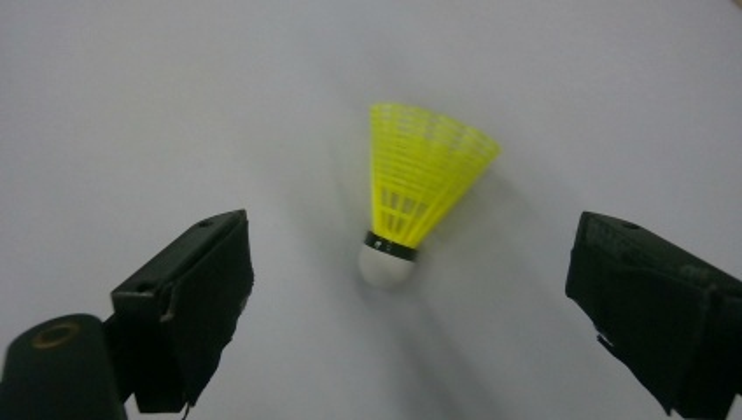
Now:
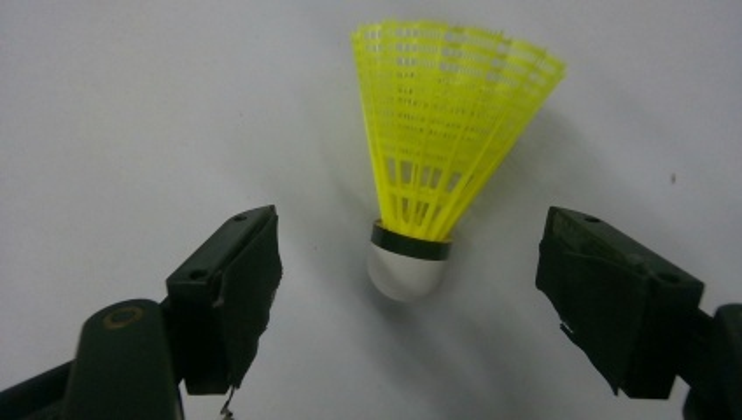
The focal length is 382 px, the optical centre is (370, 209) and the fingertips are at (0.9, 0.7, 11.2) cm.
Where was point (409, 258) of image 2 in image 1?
[390, 256]
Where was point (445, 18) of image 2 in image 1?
[429, 108]
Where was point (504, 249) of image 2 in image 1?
[457, 264]
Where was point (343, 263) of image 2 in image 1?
[339, 257]
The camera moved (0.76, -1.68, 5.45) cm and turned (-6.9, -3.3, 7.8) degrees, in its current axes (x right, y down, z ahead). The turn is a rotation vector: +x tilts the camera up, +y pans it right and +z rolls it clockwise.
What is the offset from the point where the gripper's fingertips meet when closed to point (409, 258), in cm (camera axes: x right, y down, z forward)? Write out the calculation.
Same point in image 1: (390, 256)
Lens distortion: small
With the camera's turn undone = (390, 256) rotated by (6.9, 3.3, -7.8) degrees = (415, 205)
Disparity in y = 205 − 258 = -53 px
Pixels from centre = 205 − 209 = -4 px
Depth = (focal length × move down − pixels from centre × move ahead) / disparity = (382 × (-1.68) − (-4) × 5.45) / (-53) = (-641.76 − (-21.8)) / (-53) = -619.96 / (-53) = 11.7 cm
Right of the camera = (x − centre x) × depth / focal length = (409 − 370) × 11.7 / 382 = 1.2 cm
Down from the camera = (y − centre y) × depth / focal length = (258 − 209) × 11.7 / 382 = 1.5 cm
From the fingertips = (right, down, depth) − fingertips = (1.2, 1.5, 11.7) − (0.9, 0.7, 11.2) = (0.3, 0.8, 0.5) cm
Between the fingers? yes
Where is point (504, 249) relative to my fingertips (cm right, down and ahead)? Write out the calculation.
Same point in image 1: (457, 264)
Lens distortion: small
With the camera's turn undone = (457, 264) rotated by (6.9, 3.3, -7.8) degrees = (483, 204)
Disparity in y = 204 − 249 = -45 px
Pixels from centre = 204 − 209 = -5 px
Depth = (focal length × move down − pixels from centre × move ahead) / disparity = (382 × (-1.68) − (-5) × 5.45) / (-45) = (-641.76 − (-27.25)) / (-45) = -614.51 / (-45) = 13.7 cm
Right of the camera = (x − centre x) × depth / focal length = (504 − 370) × 13.7 / 382 = 4.8 cm
Down from the camera = (y − centre y) × depth / focal length = (249 − 209) × 13.7 / 382 = 1.4 cm
From the fingertips = (right, down, depth) − fingertips = (4.8, 1.4, 13.7) − (0.9, 0.7, 11.2) = (3.9, 0.7, 2.5) cm
Between the fingers? no
